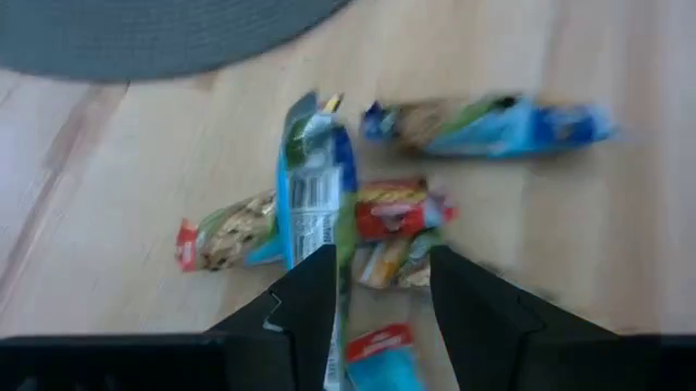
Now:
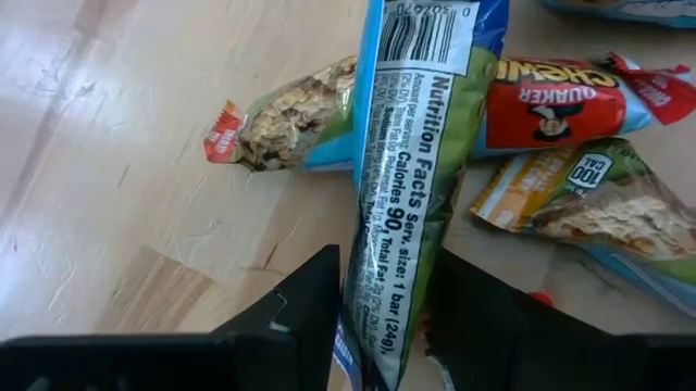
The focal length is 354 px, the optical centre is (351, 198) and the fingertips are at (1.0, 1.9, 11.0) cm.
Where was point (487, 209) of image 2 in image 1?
[365, 276]
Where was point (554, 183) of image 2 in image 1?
[400, 256]
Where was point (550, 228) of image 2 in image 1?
[401, 284]
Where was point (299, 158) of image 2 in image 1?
[241, 259]
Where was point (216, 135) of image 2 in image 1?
[180, 248]
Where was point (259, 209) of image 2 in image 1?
[211, 295]
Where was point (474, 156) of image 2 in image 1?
[358, 244]
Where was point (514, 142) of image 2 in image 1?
[376, 236]
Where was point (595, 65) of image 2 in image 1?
[414, 182]
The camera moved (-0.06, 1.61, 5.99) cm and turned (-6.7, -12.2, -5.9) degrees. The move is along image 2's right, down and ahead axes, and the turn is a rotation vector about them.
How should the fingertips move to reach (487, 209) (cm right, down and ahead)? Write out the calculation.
In image 1: (365, 276)
Lens distortion: small
Corrected for the turn = (365, 276) rotated by (6.7, 12.2, 5.9) degrees = (435, 240)
Shift in x = 435 − 487 = -52 px
Pixels from centre = 435 − 351 = 84 px
Depth = (focal length × move right − pixels from centre × move ahead) ÷ shift = (354 × (-0.06) − 84 × 5.99) ÷ (-52) = (-21.24 − 503.16) ÷ (-52) = -524.4 ÷ (-52) = 10.1 cm
Right of the camera = (x − centre x) × depth ÷ focal length = (487 − 351) × 10.1 ÷ 354 = 3.9 cm
Down from the camera = (y − centre y) × depth ÷ focal length = (209 − 198) × 10.1 ÷ 354 = 0.3 cm
From the fingertips = (right, down, depth) − fingertips = (3.9, 0.3, 10.1) − (1.0, 1.9, 11.0) = (2.9, -1.6, -0.9) cm
Would the fingertips close on that exact spot? maybe
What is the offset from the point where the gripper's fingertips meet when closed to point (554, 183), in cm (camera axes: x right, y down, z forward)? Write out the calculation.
In image 1: (400, 256)
Lens distortion: small
Corrected for the turn = (400, 256) rotated by (6.7, 12.2, 5.9) degrees = (475, 225)
Shift in x = 475 − 554 = -79 px
Pixels from centre = 475 − 351 = 124 px
Depth = (focal length × move right − pixels from centre × move ahead) ÷ shift = (354 × (-0.06) − 124 × 5.99) ÷ (-79) = (-21.24 − 742.76) ÷ (-79) = -764 ÷ (-79) = 9.7 cm
Right of the camera = (x − centre x) × depth ÷ focal length = (554 − 351) × 9.7 ÷ 354 = 5.6 cm
Down from the camera = (y − centre y) × depth ÷ focal length = (183 − 198) × 9.7 ÷ 354 = -0.4 cm
From the fingertips = (right, down, depth) − fingertips = (5.6, -0.4, 9.7) − (1.0, 1.9, 11.0) = (4.6, -2.3, -1.3) cm
Would the fingertips close on that exact spot? no
